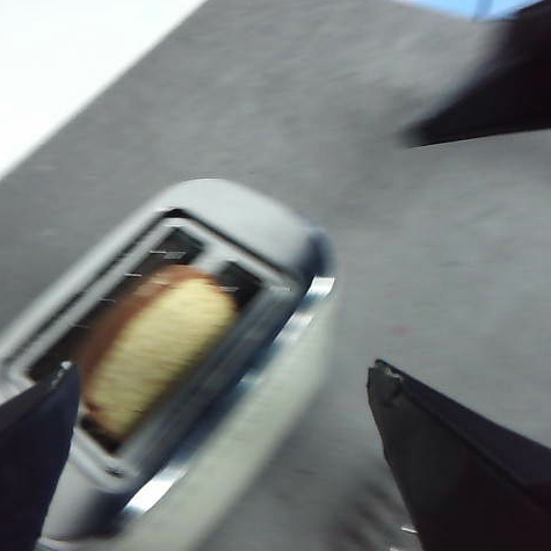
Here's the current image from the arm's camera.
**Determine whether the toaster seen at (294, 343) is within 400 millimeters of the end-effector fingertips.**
yes

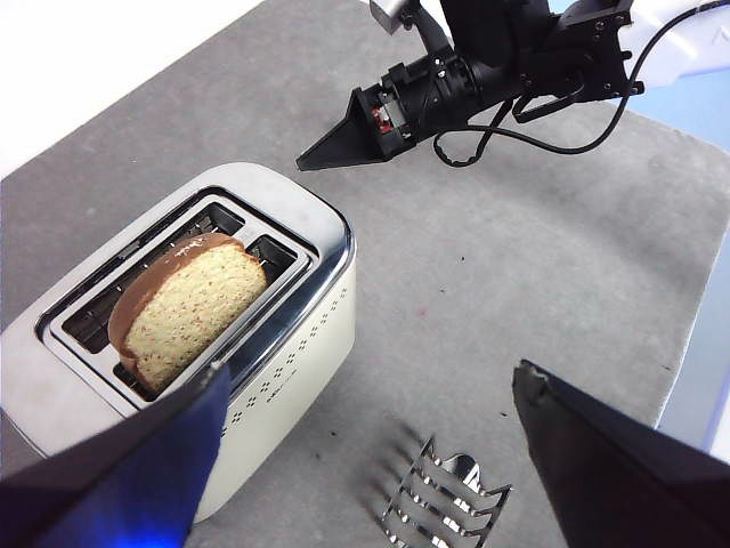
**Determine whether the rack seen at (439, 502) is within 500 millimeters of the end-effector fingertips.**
yes

